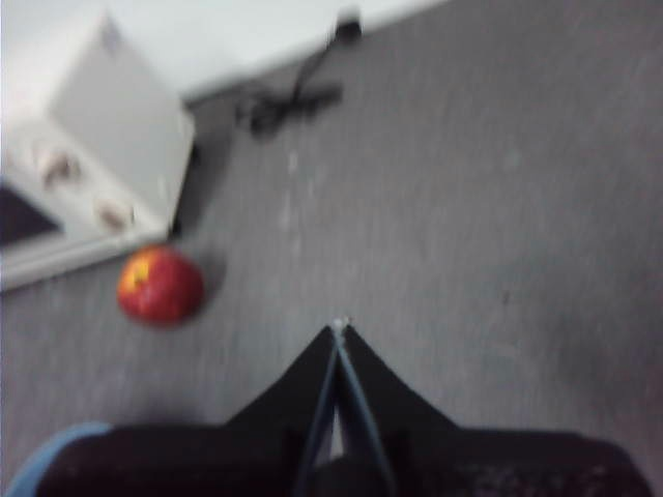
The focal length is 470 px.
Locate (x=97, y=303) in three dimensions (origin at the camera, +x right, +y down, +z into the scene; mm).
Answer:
(-270, 64, 525)

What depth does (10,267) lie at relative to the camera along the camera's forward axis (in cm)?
56.3

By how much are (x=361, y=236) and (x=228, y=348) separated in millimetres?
161

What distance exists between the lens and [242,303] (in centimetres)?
45.1

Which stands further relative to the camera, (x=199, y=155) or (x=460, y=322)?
(x=199, y=155)

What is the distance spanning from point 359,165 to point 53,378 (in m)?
0.388

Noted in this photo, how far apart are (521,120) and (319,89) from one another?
272mm

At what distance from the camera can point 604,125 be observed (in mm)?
424

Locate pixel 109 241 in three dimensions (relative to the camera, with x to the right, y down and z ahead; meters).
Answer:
(-0.257, -0.006, 0.523)

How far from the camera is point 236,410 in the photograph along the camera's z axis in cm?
38.3

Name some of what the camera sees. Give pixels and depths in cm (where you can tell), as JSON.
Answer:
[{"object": "bowl", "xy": [51, 447]}, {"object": "apple", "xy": [160, 284], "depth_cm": 42.1}]

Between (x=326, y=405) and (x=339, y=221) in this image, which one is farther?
(x=339, y=221)

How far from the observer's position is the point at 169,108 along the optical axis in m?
0.575

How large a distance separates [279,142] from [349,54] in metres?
0.178

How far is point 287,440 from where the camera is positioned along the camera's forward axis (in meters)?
0.060

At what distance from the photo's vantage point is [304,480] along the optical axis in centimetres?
7.7

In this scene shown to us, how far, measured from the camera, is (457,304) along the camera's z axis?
37.0 cm

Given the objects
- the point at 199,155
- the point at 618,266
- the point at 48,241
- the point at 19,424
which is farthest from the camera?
the point at 199,155
